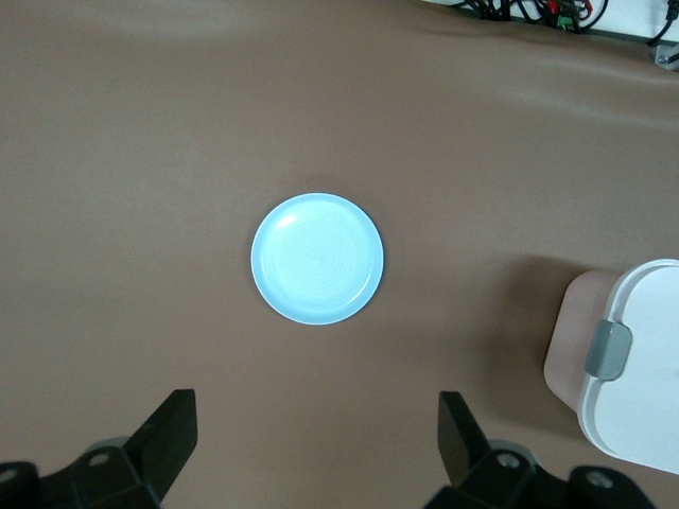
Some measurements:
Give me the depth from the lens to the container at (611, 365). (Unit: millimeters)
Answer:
456 mm
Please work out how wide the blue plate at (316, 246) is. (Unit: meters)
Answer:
0.184 m
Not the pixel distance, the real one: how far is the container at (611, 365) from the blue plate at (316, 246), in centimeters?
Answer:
38.8 cm
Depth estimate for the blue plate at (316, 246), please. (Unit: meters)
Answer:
0.589 m
